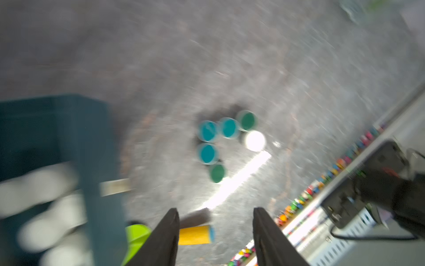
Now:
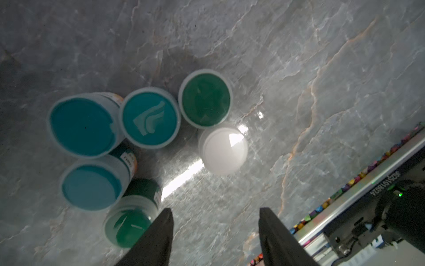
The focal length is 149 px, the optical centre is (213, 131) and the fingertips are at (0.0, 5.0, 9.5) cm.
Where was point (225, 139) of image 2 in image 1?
[254, 135]
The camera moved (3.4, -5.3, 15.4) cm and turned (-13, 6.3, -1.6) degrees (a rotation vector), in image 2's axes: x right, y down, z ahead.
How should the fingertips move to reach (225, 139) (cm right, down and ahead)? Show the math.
In image 1: (254, 135)
Lens distortion: small
Corrected for the turn = (254, 135) rotated by (13, -6.3, 1.6) degrees = (238, 102)
Shift in y = 102 - 139 = -37 px
Pixels from centre = 102 - 131 = -29 px
Depth = (focal length × move down - pixels from centre × move ahead) / shift = (149 × (-5.3) - (-29) × 15.4) / (-37) = (-789.7 - (-446.6)) / (-37) = -343.1 / (-37) = 9.3 cm
Right of the camera = (x - centre x) × depth / focal length = (225 - 213) × 9.3 / 149 = 0.7 cm
Down from the camera = (y - centre y) × depth / focal length = (139 - 131) × 9.3 / 149 = 0.5 cm
Offset = (right, down, depth) - fingertips = (0.7, 0.5, 9.3) - (0.0, 5.0, 9.5) = (0.7, -4.5, -0.2) cm
Between the fingers? no
